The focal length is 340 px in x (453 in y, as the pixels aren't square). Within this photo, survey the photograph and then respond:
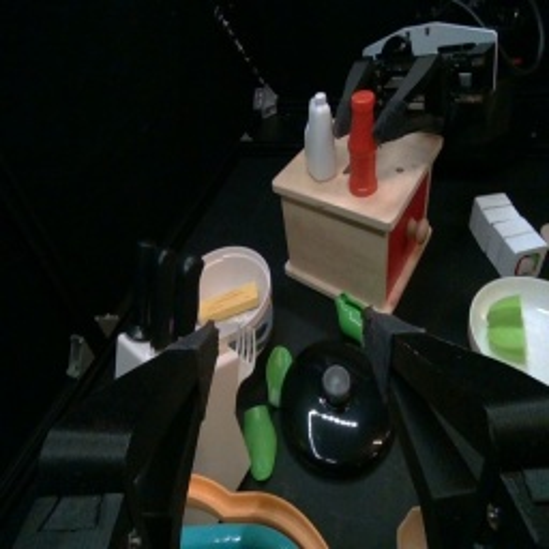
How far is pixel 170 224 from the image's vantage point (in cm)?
51.6

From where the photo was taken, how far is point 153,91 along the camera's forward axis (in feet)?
1.50

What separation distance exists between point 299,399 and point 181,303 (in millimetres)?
158

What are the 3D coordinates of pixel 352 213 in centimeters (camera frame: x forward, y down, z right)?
(32.9, -4.7, 7.5)

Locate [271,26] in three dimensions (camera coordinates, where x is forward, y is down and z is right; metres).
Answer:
(0.691, -0.389, -0.009)

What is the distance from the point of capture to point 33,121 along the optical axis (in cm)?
31.9

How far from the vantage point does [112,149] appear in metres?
0.41

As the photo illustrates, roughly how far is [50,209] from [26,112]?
0.231ft

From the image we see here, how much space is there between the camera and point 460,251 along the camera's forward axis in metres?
0.43

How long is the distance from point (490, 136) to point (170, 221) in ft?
1.64

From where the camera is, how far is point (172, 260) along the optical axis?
221 mm

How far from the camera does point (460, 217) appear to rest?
1.540 ft

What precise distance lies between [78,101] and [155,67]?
0.427 ft

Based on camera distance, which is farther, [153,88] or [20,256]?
[153,88]

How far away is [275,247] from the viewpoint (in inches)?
19.68

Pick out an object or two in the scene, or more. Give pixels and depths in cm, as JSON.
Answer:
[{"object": "green vegetable", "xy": [262, 442], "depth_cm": 32.2}, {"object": "round black lidded pot", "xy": [344, 408], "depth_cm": 31.3}, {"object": "white plastic bottle", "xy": [318, 138], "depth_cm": 34.4}, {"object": "pale round bowl", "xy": [230, 290], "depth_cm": 42.3}]

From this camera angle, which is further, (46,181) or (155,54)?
(155,54)

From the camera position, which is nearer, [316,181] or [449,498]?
[449,498]
